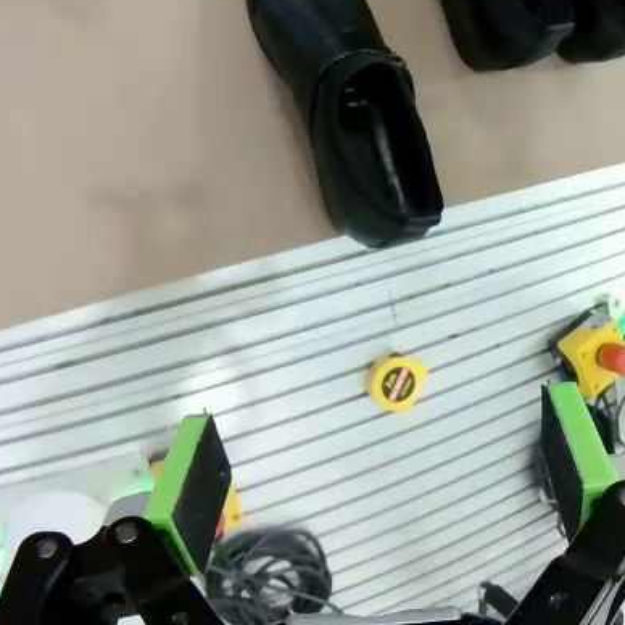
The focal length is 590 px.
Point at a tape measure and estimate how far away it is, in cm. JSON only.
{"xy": [397, 379], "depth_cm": 62.9}
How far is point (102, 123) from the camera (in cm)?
39.6
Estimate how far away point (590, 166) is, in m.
0.574
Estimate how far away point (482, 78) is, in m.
0.520
